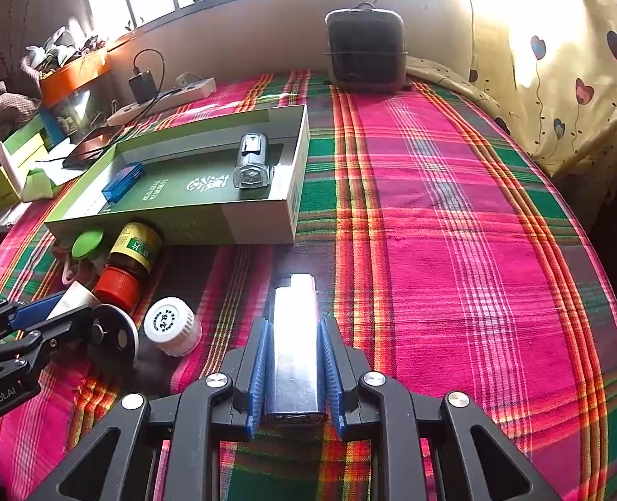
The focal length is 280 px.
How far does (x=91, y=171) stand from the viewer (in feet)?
0.767

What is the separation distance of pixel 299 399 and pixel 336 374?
1.9cm

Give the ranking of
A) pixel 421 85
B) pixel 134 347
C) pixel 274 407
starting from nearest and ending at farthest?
1. pixel 274 407
2. pixel 134 347
3. pixel 421 85

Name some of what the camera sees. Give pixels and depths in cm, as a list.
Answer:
- plaid-clothed table (451, 234): 16.4 cm

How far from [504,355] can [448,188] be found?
0.437 feet

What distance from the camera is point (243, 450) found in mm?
95

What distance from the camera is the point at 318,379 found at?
0.094 metres

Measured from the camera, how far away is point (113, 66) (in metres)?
0.499

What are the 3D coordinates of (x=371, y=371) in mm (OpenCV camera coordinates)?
(20, 38, 80)

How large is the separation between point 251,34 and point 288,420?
26.01 inches

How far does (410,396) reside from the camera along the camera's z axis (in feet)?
0.224

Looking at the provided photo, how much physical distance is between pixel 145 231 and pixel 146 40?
0.674 m

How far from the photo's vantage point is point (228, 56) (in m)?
0.502

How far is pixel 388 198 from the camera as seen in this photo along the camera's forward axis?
0.192 metres

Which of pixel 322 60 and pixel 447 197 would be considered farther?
pixel 322 60

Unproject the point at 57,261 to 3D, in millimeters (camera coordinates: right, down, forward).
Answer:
(-244, 9, 190)

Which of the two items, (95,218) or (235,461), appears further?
(95,218)

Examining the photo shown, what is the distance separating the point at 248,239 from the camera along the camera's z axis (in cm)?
17.1
